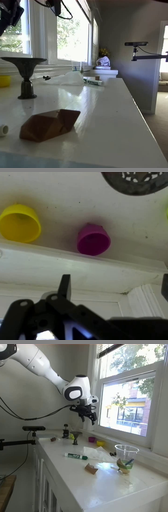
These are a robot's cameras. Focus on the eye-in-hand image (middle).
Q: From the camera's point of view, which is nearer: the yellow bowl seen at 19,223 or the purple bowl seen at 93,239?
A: yellow bowl
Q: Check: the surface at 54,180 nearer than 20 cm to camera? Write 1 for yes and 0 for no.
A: 0
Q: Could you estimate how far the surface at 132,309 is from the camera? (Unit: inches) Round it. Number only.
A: 14
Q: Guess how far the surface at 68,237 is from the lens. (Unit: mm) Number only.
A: 322
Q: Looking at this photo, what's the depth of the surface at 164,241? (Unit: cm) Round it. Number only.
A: 37
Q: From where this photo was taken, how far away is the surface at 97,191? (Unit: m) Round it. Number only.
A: 0.26
